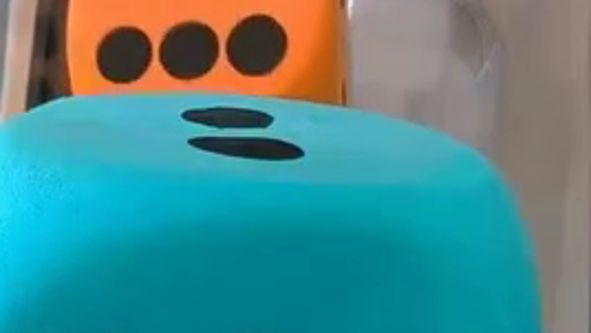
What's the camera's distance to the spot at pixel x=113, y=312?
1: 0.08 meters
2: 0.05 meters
1
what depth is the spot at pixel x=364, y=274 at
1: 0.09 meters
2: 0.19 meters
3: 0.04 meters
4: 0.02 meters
1
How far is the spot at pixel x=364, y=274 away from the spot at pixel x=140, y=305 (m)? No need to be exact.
0.03 meters.
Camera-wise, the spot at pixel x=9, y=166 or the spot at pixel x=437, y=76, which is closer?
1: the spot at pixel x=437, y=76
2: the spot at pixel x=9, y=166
2
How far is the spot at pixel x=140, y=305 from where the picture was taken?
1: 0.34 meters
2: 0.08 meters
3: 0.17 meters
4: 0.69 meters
2
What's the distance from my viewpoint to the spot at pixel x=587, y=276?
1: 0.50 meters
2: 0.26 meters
2
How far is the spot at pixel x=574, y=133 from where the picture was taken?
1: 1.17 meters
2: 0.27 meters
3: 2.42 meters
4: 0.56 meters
2
